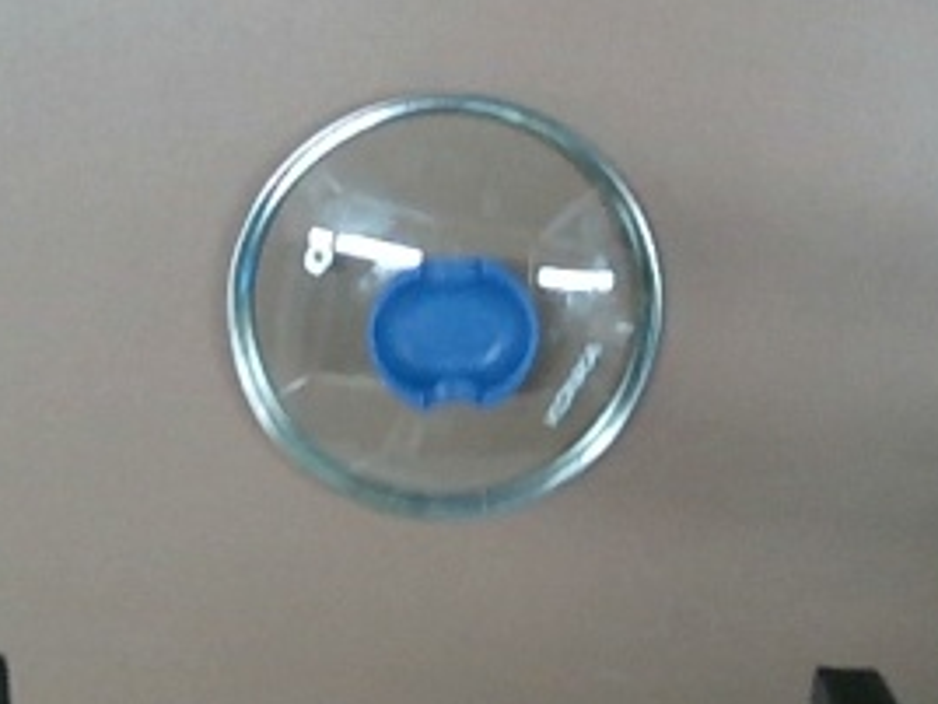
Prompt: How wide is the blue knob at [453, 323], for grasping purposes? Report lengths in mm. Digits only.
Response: 61

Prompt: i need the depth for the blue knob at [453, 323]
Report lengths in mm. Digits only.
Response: 494

